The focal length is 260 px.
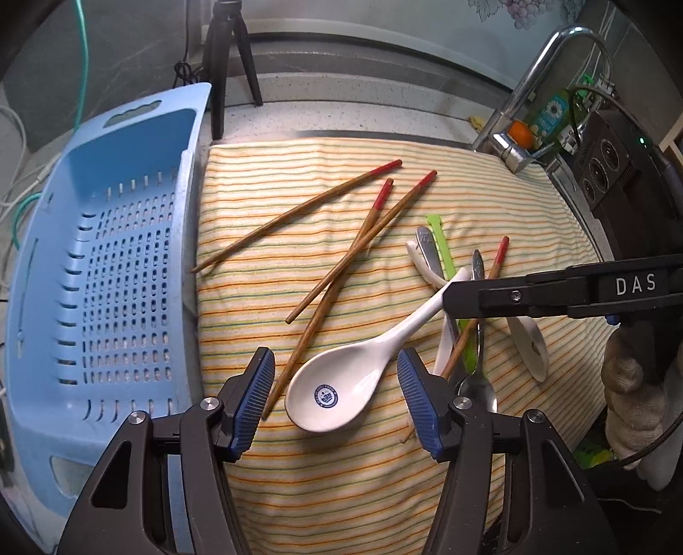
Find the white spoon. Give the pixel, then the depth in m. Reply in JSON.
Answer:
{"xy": [337, 391], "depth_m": 0.141}

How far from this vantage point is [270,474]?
0.394ft

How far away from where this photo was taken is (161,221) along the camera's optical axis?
0.670ft

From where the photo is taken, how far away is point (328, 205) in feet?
0.68

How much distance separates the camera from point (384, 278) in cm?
18.9

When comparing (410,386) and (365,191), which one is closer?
(410,386)

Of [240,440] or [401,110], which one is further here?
[401,110]

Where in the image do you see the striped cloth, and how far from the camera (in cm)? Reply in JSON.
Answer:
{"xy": [341, 490], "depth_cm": 12.2}

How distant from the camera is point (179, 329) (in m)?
0.10

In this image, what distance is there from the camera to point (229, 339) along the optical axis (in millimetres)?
151

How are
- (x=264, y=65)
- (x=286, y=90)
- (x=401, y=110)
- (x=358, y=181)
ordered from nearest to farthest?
(x=358, y=181) < (x=264, y=65) < (x=286, y=90) < (x=401, y=110)

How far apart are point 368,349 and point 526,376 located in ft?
0.50

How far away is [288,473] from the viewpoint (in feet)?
0.40

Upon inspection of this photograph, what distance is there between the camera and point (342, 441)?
0.444 ft

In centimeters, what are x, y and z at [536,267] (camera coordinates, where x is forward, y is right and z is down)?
(22.7, 21.9, -1.8)

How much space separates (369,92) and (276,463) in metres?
0.48

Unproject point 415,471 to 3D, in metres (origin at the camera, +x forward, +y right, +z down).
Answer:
(0.133, 0.051, 0.121)

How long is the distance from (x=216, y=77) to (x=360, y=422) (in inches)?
13.93

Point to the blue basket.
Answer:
(106, 273)

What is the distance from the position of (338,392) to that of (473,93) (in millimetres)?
556
